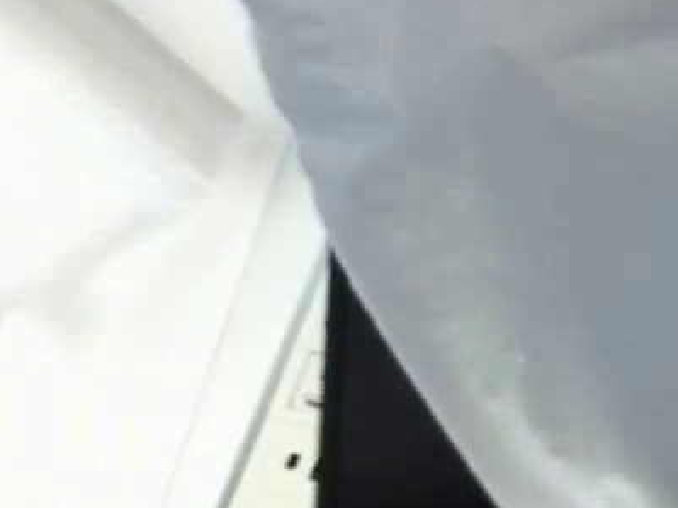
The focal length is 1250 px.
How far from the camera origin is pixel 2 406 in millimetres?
411

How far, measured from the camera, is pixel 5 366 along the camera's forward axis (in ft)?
1.303

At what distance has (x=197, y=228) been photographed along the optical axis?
346mm

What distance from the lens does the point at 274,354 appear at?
1.222ft

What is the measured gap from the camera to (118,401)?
399mm

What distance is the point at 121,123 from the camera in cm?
29.6

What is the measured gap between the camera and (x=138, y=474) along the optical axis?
16.65 inches

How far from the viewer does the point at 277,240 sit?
0.343 m

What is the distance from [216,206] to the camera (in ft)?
1.113

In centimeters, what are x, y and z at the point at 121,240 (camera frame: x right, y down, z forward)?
(-5.5, -0.3, 35.3)

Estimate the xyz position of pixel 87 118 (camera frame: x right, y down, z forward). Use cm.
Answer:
(-5.3, -2.9, 29.7)
